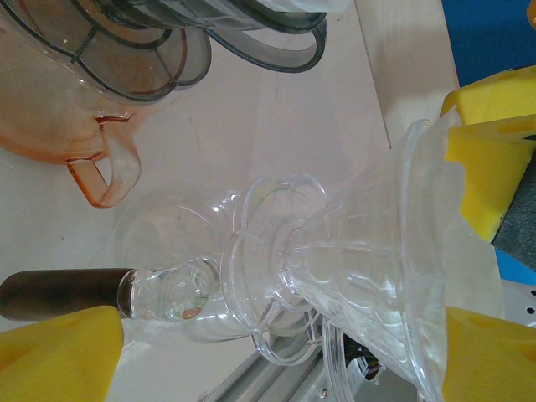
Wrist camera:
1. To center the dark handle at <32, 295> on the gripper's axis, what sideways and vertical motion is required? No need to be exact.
It's 10 cm to the left and 2 cm down.
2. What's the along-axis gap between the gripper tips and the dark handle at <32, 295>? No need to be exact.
Around 4 cm forward.
